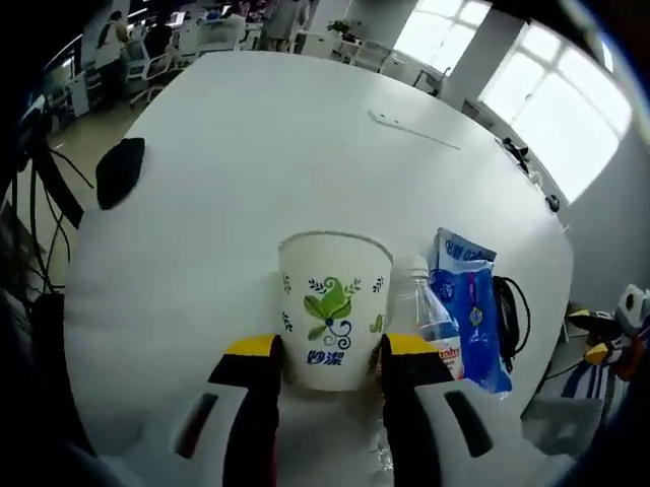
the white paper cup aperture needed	0.053 meters
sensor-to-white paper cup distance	0.098 meters
